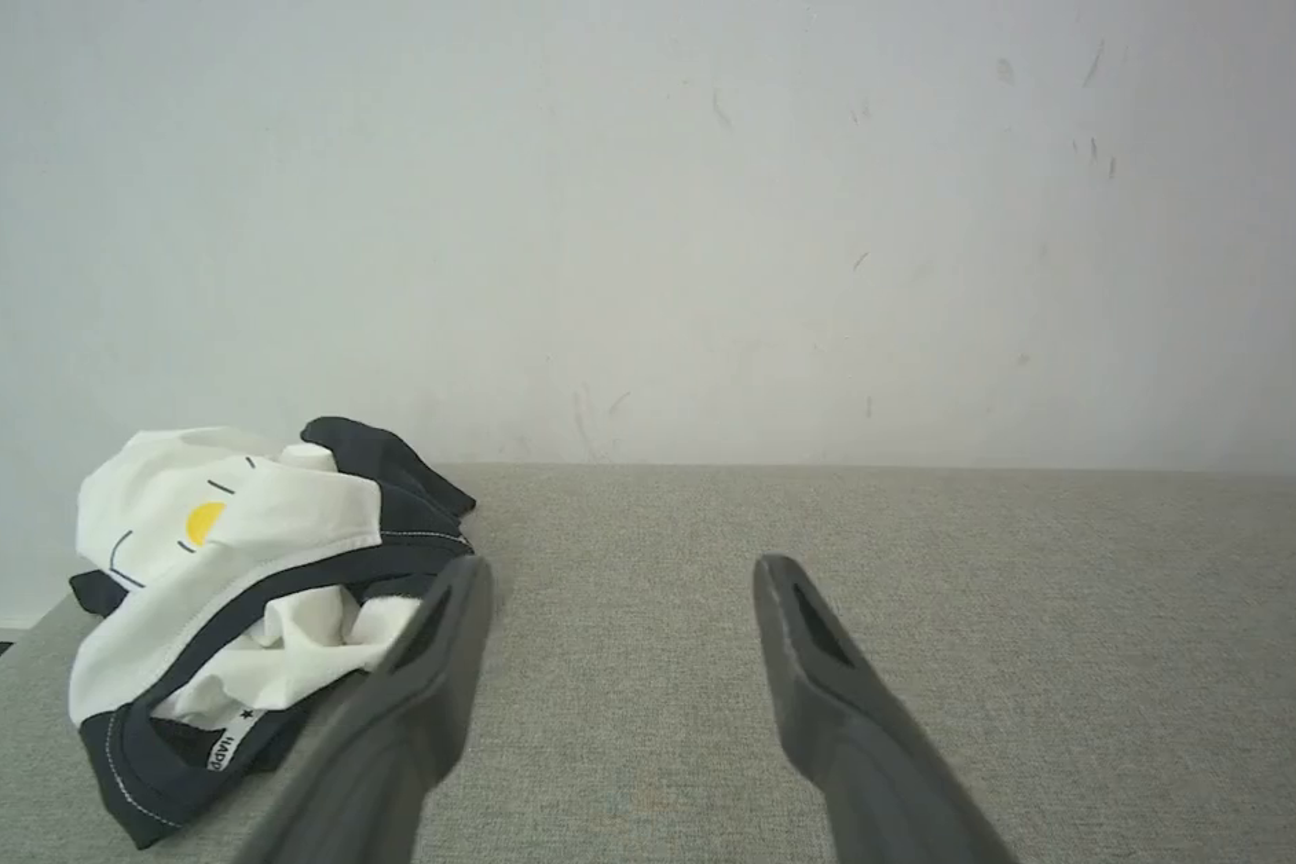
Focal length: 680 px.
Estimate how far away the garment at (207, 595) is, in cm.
29.6
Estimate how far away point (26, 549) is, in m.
0.73
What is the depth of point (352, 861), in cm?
6.0
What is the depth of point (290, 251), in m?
0.56
